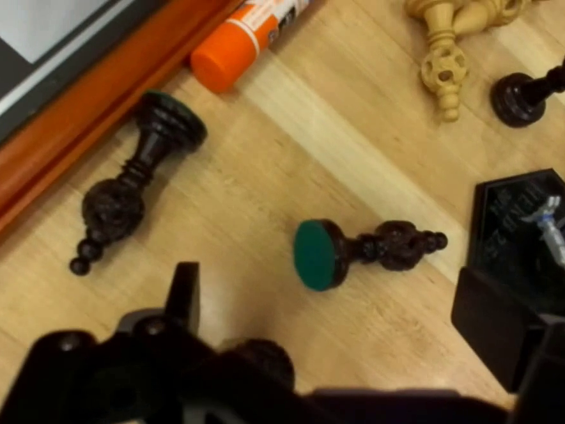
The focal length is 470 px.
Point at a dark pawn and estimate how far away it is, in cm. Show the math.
Location: (173, 128)
Opposite edges: (82, 275), (181, 103)
Size in pixels = sqrt((181 - 82)^2 + (275 - 103)^2) = 198 px
Actual size ≈ 6.8 cm
Depth = focal length * actual size / size in pixels = 470 * 6.8 / 198 = 16.1 cm
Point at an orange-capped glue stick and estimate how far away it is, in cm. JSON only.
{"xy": [227, 53], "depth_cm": 18.2}
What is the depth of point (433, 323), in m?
0.208
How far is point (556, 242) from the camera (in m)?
0.183
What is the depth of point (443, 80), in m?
0.222
